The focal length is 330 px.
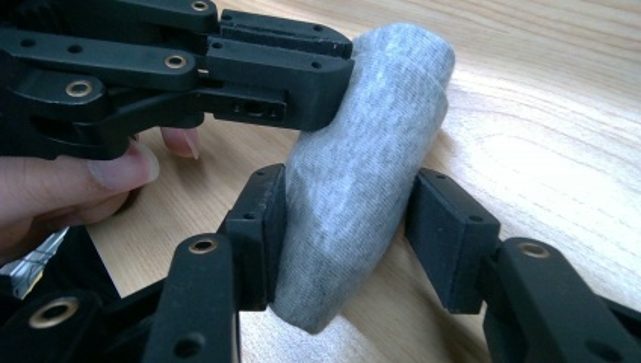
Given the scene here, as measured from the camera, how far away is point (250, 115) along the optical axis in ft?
0.315

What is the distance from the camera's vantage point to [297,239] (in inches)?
3.19

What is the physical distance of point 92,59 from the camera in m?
0.079

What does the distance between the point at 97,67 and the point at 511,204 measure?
0.393 ft

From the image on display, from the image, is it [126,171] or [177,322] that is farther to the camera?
[126,171]

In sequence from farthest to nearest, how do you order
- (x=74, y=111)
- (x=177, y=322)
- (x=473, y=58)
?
(x=473, y=58), (x=74, y=111), (x=177, y=322)

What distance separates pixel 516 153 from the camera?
10.6cm

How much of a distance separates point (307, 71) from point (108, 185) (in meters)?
0.074

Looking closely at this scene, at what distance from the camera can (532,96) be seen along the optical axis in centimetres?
11.2

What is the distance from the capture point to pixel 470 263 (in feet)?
0.223

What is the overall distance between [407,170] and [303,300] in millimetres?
41

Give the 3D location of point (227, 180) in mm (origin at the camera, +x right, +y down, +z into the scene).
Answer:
(-42, 0, 148)

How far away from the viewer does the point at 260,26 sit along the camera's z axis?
0.098 m

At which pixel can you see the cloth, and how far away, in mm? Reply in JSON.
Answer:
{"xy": [378, 127], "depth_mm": 80}

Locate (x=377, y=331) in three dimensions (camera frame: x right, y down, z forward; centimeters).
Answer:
(1.8, 4.6, 10.1)

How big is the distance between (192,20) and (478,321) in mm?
124

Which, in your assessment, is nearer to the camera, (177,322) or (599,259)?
(177,322)

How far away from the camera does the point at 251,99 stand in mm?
91
